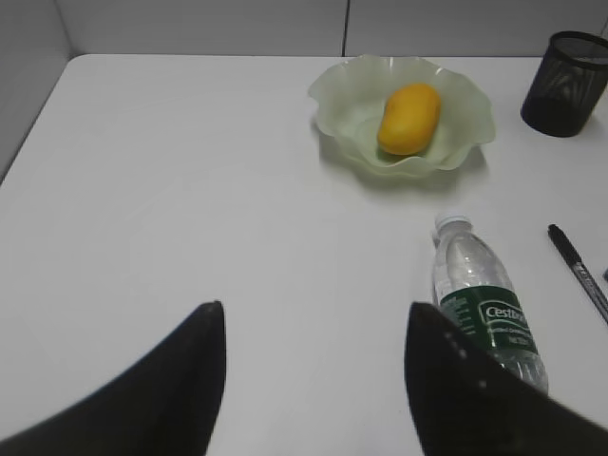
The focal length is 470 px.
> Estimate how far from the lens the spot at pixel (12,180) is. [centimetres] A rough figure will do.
about 49 centimetres
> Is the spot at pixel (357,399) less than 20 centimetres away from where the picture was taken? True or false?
false
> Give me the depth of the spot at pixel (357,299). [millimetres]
about 412 millimetres
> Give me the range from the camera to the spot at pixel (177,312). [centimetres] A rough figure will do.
about 40 centimetres
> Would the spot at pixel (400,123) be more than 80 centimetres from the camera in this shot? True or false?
false
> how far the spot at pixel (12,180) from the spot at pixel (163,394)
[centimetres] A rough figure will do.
about 51 centimetres
